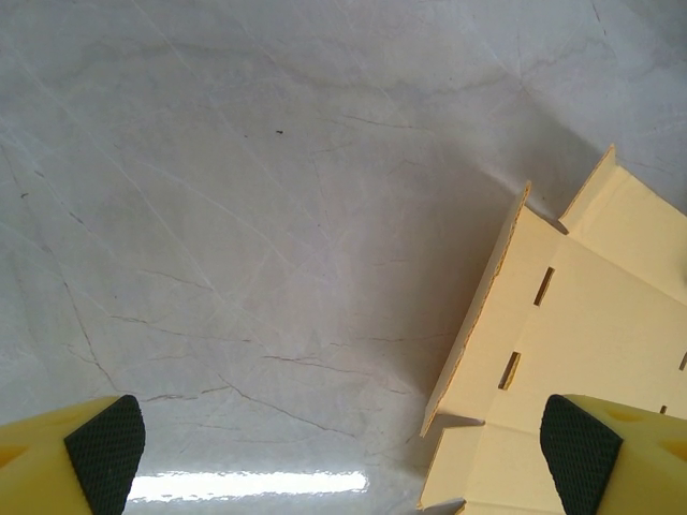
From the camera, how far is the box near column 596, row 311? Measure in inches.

I'd say 9.0 in.

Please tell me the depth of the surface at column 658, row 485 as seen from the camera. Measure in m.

Looks like 0.061 m.

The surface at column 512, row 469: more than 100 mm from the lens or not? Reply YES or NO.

YES.

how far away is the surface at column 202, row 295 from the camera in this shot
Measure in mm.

Looks like 147 mm.

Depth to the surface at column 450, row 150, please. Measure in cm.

Maybe 18.7 cm.

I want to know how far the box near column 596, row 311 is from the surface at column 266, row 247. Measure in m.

Straight line: 0.186 m.

